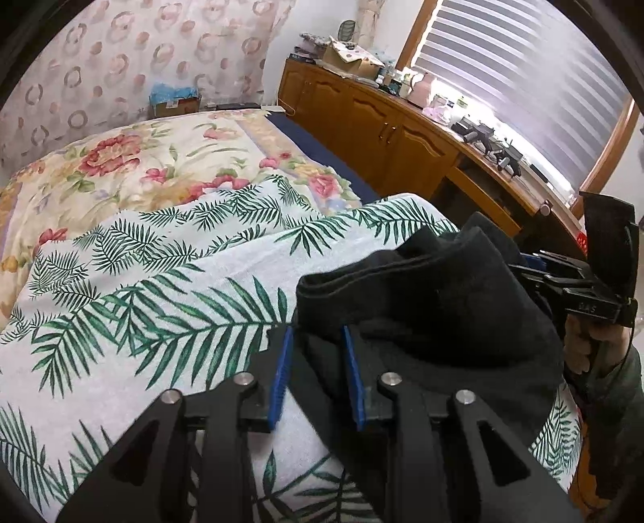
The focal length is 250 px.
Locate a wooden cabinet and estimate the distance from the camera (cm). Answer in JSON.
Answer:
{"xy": [387, 124], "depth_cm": 110.6}

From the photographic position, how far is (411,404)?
2.52 inches

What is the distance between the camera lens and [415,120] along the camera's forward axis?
0.978m

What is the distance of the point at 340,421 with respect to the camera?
107 millimetres

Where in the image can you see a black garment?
[434,305]

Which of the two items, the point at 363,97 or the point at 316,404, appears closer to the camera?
the point at 316,404

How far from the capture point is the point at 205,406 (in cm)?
6.6

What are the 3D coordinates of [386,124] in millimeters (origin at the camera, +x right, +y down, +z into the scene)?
(343, -752, 1110)

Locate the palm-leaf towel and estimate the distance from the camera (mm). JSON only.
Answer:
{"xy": [161, 290], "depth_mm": 132}

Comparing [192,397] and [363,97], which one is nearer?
[192,397]

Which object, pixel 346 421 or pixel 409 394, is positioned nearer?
pixel 409 394

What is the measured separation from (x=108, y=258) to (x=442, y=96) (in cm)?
158.3

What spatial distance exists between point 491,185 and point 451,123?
44.3cm

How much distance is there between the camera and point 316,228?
198 millimetres

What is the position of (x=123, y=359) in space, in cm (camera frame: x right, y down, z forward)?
(-11.1, 5.1, 10.0)

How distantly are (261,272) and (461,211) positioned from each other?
1.369 metres

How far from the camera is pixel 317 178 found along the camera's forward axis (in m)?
0.743

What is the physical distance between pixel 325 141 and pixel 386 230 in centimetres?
151.2

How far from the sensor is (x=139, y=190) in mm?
510

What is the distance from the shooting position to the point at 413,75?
1094 millimetres
